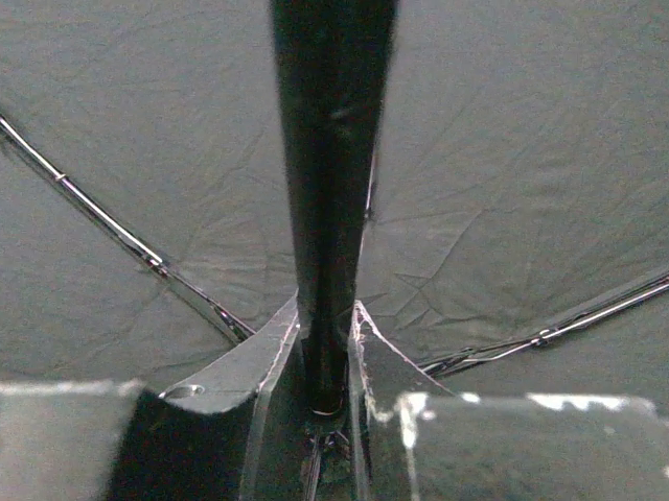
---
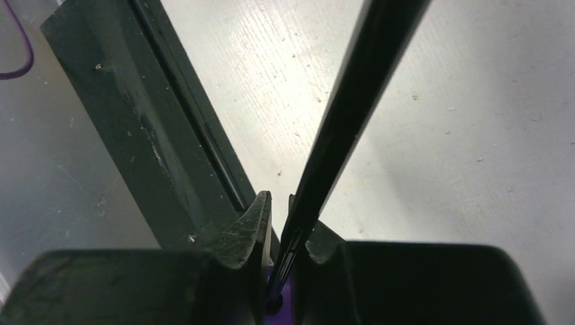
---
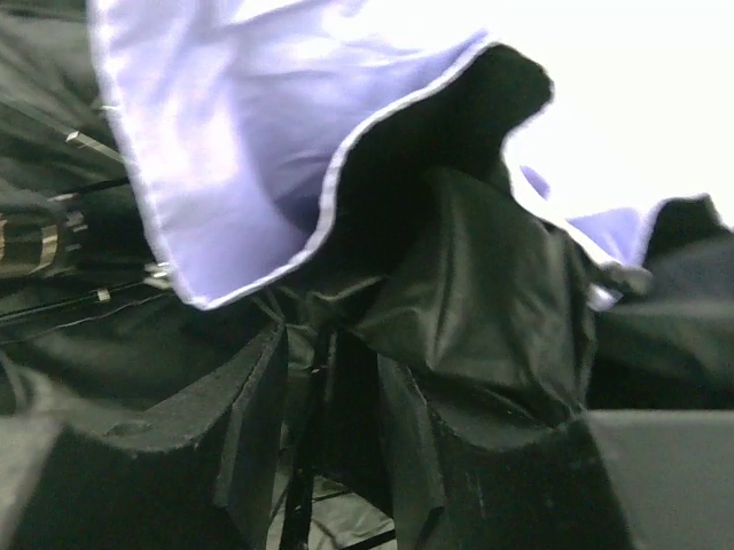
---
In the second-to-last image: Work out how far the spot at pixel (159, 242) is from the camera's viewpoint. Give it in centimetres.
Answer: 39.9
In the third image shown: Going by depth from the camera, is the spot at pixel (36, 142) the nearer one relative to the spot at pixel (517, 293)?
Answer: No
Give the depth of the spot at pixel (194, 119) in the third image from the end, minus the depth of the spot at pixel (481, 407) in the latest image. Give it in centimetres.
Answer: 23.4
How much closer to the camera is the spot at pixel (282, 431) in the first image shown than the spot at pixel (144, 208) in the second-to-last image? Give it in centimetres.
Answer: 30.5
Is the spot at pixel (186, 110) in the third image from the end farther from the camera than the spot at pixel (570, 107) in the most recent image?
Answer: Yes
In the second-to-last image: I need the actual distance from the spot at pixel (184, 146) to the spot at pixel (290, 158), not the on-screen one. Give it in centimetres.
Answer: 13.1
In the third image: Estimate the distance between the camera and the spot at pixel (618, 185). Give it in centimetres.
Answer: 17.9
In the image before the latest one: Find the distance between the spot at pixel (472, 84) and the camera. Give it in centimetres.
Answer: 25.2
